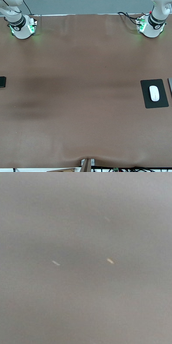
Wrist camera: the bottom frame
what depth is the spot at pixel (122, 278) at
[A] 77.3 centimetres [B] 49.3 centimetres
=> B
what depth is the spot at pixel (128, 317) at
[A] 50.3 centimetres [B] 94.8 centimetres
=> A
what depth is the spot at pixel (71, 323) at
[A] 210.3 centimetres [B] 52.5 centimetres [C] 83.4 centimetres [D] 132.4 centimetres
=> B
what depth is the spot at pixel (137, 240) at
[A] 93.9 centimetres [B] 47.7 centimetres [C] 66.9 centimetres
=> B
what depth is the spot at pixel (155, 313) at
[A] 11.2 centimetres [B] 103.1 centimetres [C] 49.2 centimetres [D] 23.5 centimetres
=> C
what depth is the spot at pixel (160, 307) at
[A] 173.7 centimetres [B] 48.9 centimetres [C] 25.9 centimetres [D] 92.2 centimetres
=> B
